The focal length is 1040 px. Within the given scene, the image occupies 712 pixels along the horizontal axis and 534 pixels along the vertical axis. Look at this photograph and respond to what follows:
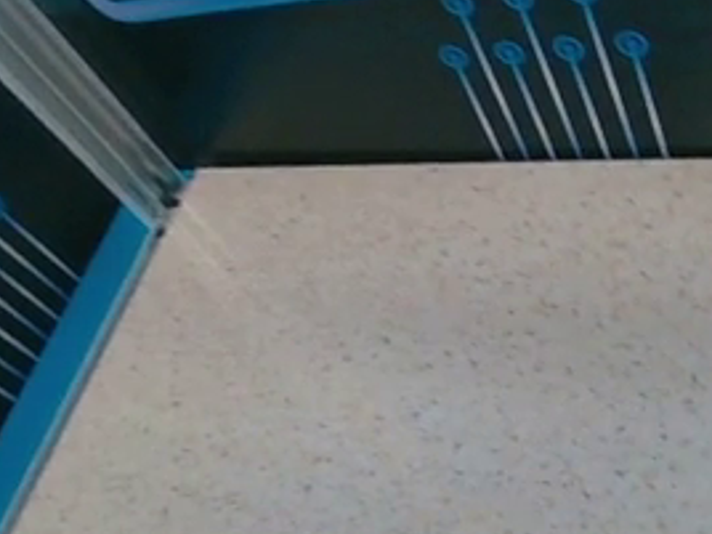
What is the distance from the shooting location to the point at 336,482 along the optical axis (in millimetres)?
603

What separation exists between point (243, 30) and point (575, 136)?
0.743ft

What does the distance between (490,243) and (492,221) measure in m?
0.017

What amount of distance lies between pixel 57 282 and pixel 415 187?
0.305 meters

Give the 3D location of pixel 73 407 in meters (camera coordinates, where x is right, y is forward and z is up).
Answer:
(-0.206, 0.756, -0.103)

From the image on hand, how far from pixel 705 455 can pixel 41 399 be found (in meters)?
0.495

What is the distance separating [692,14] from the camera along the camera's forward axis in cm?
55.3

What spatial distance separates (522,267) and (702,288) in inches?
4.41

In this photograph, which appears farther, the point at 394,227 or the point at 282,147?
the point at 282,147

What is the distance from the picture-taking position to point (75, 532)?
0.674m

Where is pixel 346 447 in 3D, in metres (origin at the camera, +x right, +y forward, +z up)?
(-0.005, 0.615, -0.108)

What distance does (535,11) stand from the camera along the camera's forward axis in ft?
1.945

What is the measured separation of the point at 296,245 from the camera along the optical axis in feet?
2.435

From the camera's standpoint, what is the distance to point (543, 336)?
23.57 inches

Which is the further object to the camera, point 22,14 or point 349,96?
point 22,14

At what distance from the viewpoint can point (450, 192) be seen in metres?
0.703

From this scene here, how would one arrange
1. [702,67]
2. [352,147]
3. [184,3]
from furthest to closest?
[352,147] > [184,3] > [702,67]

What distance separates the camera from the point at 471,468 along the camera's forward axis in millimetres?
566

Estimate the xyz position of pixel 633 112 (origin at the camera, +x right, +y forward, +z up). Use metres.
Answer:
(0.163, 0.624, 0.089)

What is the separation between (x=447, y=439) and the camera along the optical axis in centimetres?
58.5

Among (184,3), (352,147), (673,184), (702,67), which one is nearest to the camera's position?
(702,67)

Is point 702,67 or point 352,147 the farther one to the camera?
point 352,147

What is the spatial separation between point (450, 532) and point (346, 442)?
9.8 cm
